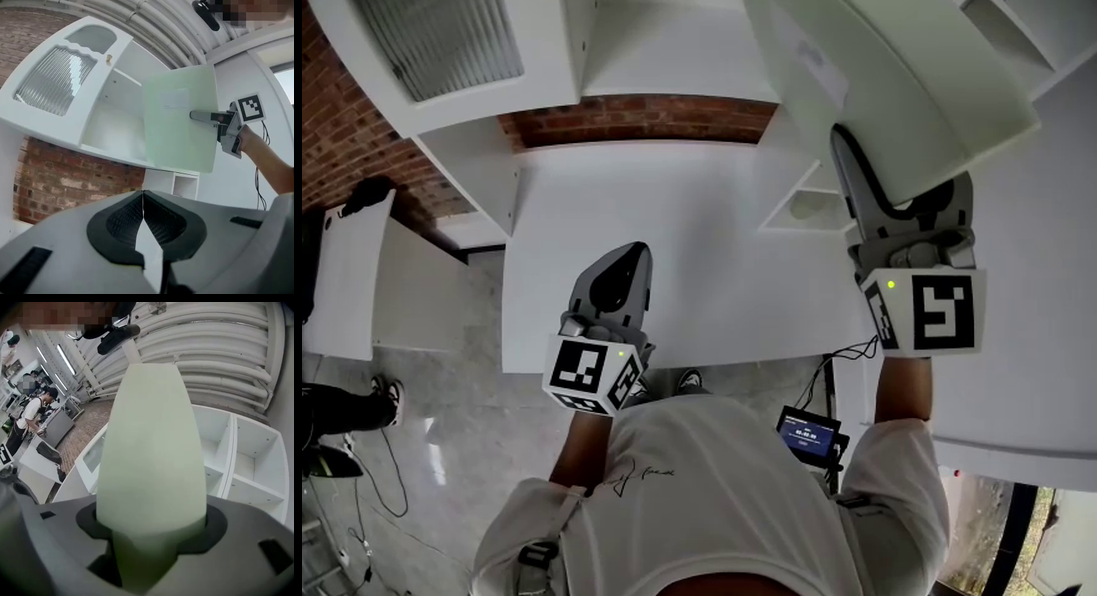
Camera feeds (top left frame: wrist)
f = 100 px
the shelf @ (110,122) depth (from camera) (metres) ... 0.533
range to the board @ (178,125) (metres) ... 0.293
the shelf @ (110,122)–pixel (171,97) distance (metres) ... 0.386
